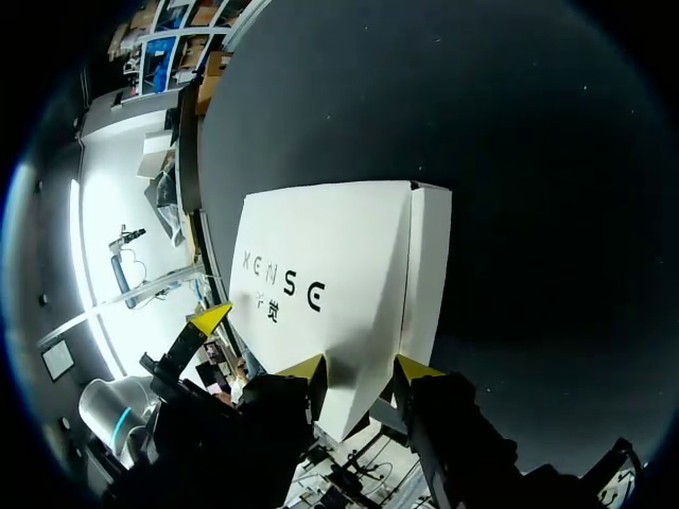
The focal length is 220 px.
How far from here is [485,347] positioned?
0.12m

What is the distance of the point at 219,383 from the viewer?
2305 mm

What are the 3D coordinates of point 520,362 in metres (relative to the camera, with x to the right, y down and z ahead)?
(0.103, 0.057, 0.102)

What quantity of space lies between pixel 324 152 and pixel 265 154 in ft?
0.40

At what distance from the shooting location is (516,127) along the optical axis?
7.2 cm

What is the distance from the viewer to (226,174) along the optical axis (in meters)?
0.37

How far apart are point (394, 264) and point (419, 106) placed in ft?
0.32

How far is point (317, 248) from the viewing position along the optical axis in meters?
0.13

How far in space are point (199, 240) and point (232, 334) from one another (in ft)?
2.04

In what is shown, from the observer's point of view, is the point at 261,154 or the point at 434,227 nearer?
the point at 434,227

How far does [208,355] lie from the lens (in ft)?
7.97

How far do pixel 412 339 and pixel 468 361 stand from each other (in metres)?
0.06

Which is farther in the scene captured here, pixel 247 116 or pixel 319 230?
pixel 247 116

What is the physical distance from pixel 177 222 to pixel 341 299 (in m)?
3.06

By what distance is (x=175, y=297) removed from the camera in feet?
7.14

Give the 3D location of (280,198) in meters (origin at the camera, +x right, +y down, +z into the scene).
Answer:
(-0.058, -0.056, 0.160)

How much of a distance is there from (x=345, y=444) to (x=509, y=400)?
129.20 inches

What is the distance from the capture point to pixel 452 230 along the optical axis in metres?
0.12

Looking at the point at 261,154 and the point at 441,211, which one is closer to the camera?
the point at 441,211

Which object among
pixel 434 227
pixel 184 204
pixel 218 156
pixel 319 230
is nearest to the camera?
pixel 434 227

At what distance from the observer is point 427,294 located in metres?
0.11

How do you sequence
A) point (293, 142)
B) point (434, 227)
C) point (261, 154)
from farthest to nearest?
point (261, 154)
point (293, 142)
point (434, 227)

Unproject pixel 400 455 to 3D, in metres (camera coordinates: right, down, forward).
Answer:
(0.379, 1.557, 1.381)
